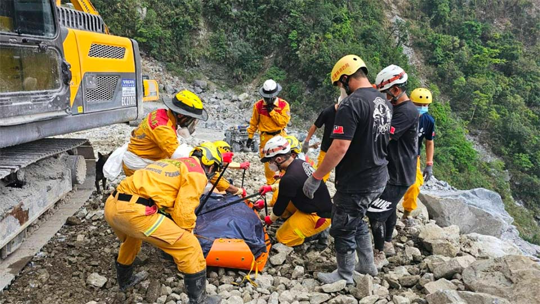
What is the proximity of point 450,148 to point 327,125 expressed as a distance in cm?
1626

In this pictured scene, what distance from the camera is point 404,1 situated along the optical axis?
27.3 m

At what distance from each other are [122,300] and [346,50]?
16.2 meters

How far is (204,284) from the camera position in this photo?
290 centimetres

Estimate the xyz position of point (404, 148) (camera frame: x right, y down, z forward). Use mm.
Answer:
(1278, -35, 3453)

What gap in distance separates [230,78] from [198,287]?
17102mm

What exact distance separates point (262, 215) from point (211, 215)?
1083 millimetres

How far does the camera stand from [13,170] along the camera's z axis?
308 centimetres

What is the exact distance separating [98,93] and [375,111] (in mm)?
3129

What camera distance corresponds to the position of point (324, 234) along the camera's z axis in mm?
4020

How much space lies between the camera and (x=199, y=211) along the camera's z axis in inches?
152

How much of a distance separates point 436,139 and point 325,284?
1757 centimetres

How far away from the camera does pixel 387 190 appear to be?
345 centimetres

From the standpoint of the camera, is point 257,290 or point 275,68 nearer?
point 257,290

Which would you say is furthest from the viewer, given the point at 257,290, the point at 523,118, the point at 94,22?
the point at 523,118

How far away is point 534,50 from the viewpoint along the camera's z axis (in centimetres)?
2808

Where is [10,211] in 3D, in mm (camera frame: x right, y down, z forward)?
(-2390, 551, 3336)

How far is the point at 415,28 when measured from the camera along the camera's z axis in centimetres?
2588

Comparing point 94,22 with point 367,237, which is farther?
point 94,22

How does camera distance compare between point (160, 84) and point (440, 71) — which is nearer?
point (160, 84)

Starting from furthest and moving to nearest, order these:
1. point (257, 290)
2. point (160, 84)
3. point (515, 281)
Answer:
point (160, 84) → point (257, 290) → point (515, 281)

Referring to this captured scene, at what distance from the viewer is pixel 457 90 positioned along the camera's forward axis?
23.2m

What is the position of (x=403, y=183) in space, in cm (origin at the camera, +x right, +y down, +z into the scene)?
(126, 30, 343)
